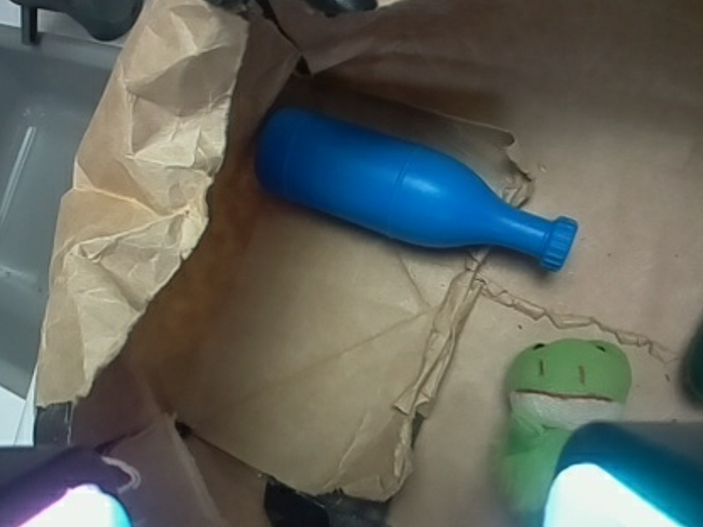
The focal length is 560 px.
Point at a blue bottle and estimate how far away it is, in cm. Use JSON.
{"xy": [389, 184], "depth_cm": 18.7}
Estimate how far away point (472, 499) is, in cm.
19.4
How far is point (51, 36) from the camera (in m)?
0.295
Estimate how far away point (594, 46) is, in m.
0.178
